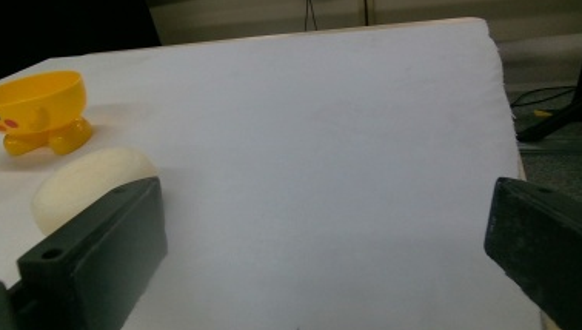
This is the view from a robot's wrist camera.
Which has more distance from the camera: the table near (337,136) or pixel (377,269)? the table near (337,136)
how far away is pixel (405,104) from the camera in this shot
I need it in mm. approx. 247 millimetres
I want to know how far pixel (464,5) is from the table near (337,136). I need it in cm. approx. 114.5 centimetres
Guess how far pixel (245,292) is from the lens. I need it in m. approx. 0.146 metres
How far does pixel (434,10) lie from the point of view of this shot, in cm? approx. 113.1 centimetres
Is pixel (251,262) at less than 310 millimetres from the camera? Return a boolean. true
